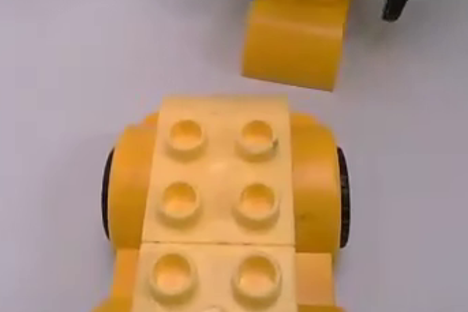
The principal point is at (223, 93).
[request] Relative to the point where the closed fingertips meet, find the position of the yellow block assembly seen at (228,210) along the camera axes x right, y down, z forward. Give the answer in centimeters.
[reply] 0.1, -1.0, 1.9
